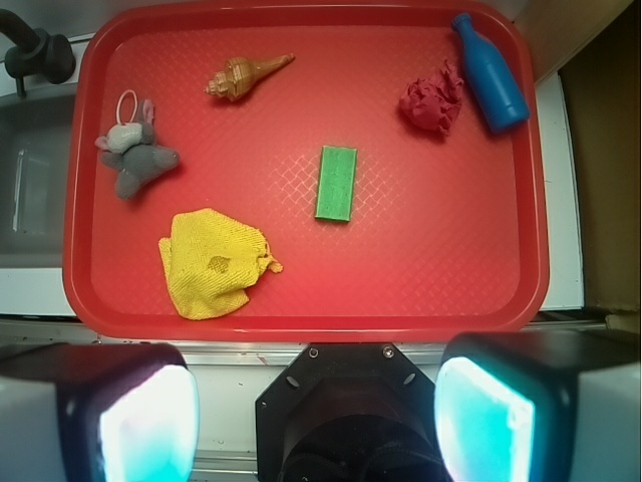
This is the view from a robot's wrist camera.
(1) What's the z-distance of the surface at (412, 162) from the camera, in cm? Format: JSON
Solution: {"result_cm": 28.8}
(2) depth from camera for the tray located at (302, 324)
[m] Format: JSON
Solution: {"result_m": 0.271}
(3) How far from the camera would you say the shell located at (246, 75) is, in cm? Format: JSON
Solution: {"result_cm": 28.2}
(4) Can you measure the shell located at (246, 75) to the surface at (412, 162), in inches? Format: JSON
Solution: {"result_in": 6.4}
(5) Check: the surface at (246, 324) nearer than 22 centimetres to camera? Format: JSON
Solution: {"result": false}
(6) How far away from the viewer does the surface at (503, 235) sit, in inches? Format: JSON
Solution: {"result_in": 11.1}
